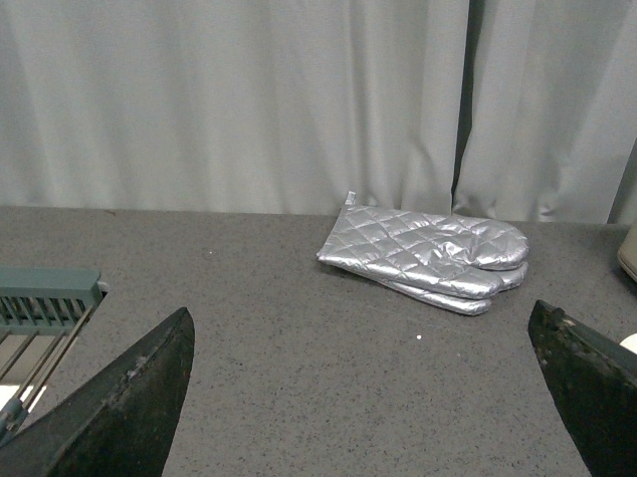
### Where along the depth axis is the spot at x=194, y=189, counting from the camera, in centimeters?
approx. 64.8 centimeters

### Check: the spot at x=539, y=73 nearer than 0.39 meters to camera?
no

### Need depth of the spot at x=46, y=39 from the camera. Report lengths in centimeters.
approx. 53.6 centimeters

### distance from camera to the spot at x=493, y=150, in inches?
approx. 23.0 inches

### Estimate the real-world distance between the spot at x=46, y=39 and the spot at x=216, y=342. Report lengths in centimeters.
approx. 46.7 centimeters

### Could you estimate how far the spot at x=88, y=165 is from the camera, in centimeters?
approx. 63.2 centimeters

